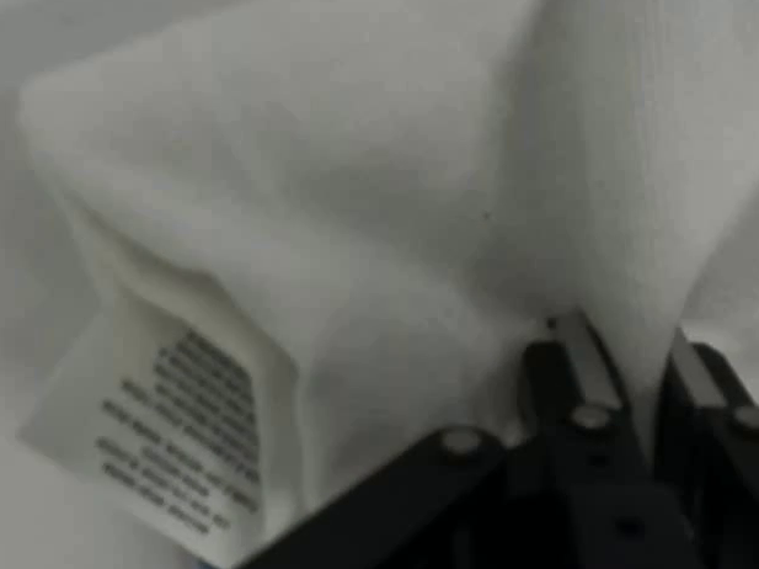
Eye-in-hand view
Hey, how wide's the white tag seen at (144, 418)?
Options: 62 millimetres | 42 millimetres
42 millimetres

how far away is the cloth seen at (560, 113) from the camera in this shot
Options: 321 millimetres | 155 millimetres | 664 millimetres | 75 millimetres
155 millimetres

